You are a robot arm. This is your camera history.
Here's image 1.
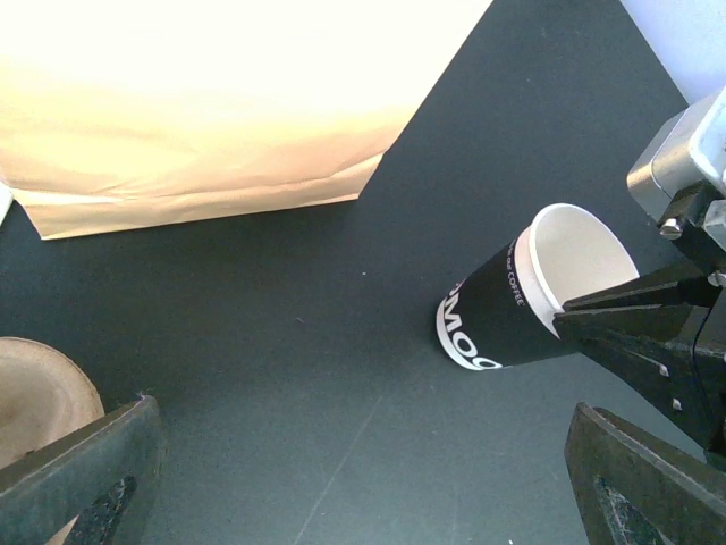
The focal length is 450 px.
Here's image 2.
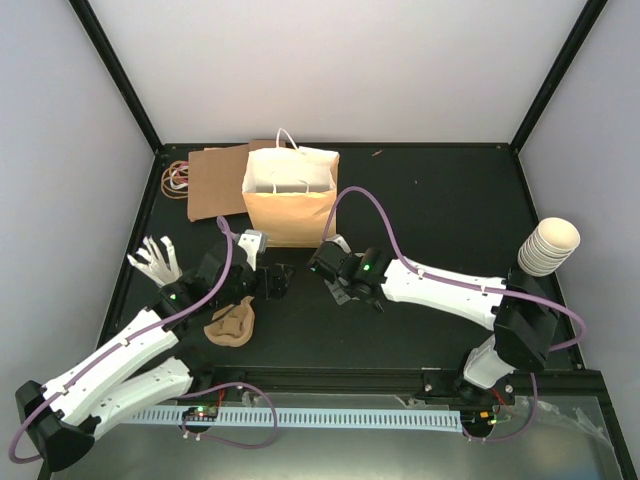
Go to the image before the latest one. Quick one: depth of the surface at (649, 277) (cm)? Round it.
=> 19 cm or so.
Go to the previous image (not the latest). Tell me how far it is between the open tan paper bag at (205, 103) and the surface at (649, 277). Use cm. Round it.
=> Somewhere around 20 cm.
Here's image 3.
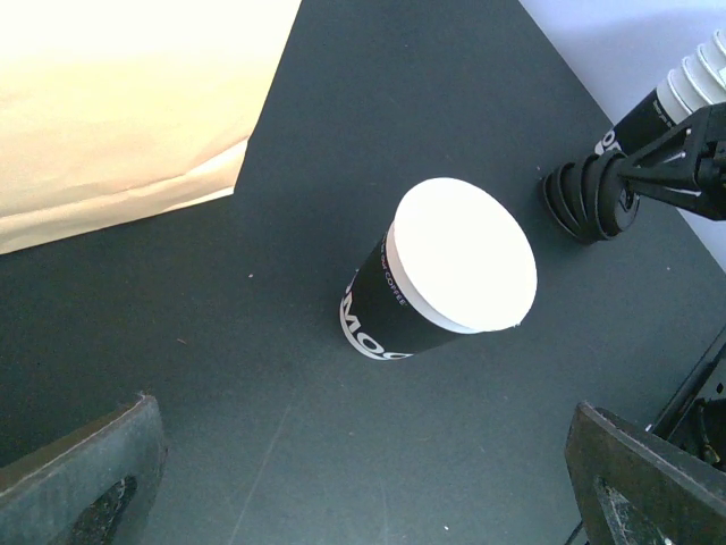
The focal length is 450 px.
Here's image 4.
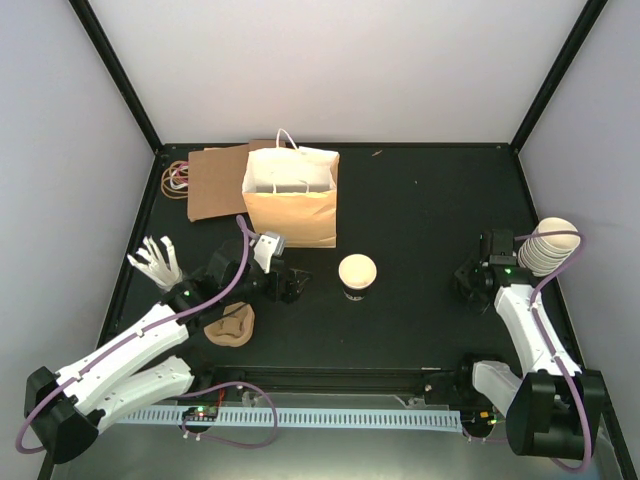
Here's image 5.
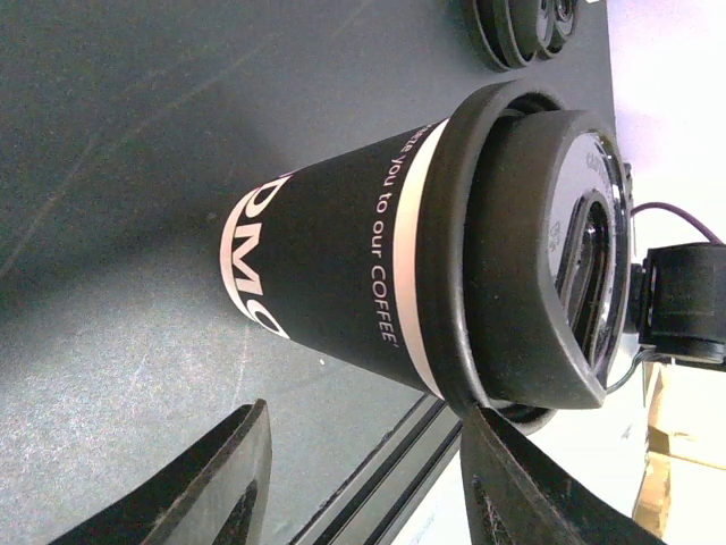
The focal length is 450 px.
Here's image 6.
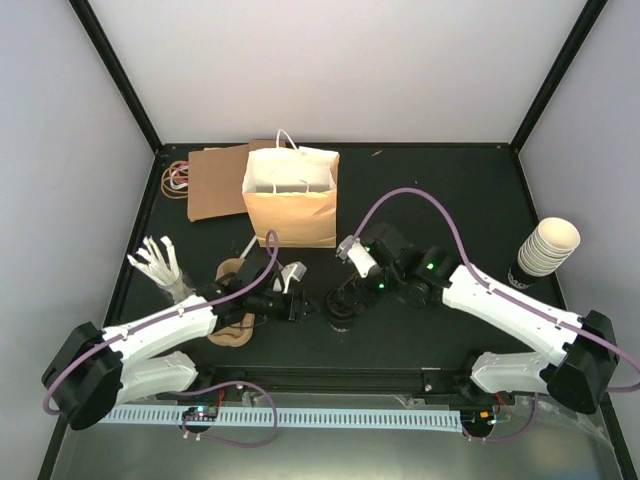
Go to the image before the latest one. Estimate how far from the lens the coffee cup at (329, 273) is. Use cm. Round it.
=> Its depth is about 11 cm.
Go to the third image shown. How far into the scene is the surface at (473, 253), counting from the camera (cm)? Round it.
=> Approximately 23 cm.
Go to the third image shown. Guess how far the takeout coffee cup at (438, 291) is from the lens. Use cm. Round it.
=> Depth: 21 cm.
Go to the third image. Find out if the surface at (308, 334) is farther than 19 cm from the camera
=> Yes.
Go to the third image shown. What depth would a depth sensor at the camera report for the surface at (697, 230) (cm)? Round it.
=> Roughly 59 cm from the viewpoint.
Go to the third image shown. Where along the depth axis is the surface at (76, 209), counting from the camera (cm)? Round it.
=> Close to 22 cm.
